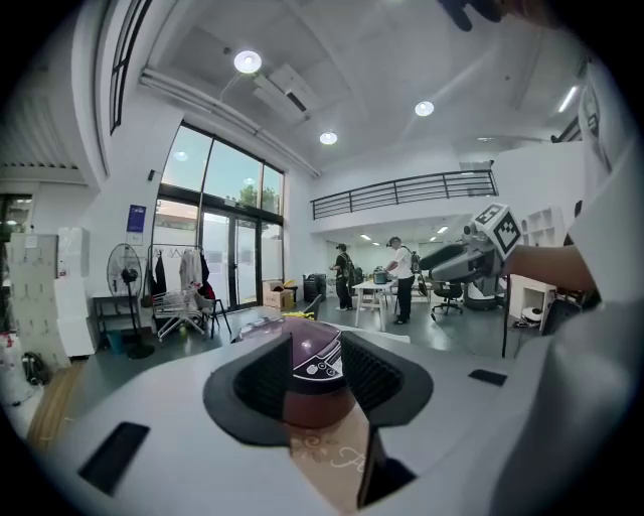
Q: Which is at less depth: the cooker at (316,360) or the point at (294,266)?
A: It looks like the cooker at (316,360) is nearer.
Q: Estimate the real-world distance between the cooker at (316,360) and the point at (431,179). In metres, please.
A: The distance is about 5.30 m.
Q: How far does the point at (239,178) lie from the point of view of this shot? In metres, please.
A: About 3.56 m from the camera.
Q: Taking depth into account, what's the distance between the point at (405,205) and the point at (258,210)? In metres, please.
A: It's about 4.24 m.
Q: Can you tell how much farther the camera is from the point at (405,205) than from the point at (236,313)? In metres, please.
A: Looks like 0.74 m.
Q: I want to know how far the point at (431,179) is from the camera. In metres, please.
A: The depth is 3.54 m.
